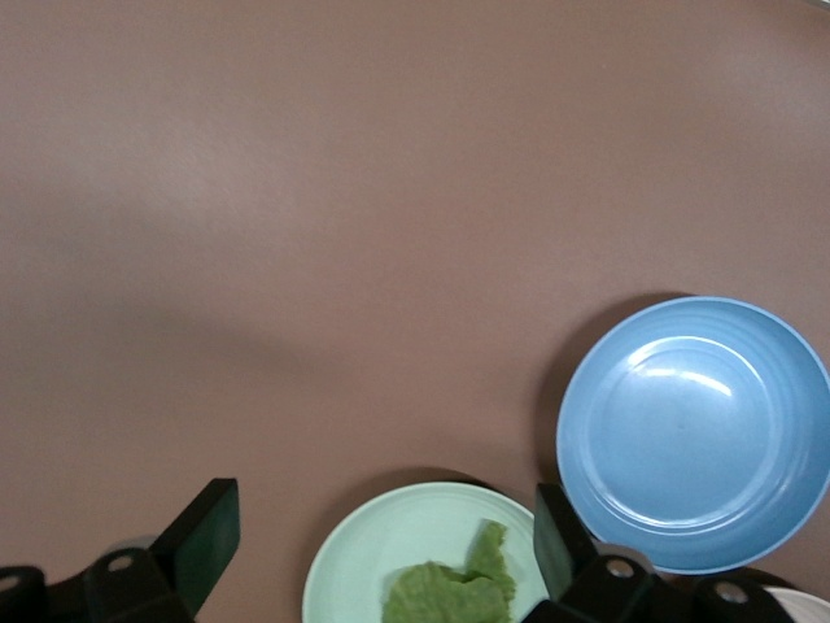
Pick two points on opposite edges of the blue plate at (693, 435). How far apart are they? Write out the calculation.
True span ≈ 19.5 cm
Edge pixels: (693, 297), (693, 573)
Span in the image = 573 − 297 = 276 px
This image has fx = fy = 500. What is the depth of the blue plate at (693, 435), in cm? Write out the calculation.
Depth = focal length × true span / span in the image = 500 × 19.5 / 276 = 35.3 cm
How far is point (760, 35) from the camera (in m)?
0.35
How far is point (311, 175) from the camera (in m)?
0.36
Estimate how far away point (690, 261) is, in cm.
36.4
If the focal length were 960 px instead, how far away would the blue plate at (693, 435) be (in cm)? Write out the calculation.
Depth = focal length × true span / span in the image = 960 × 19.5 / 276 = 67.8 cm
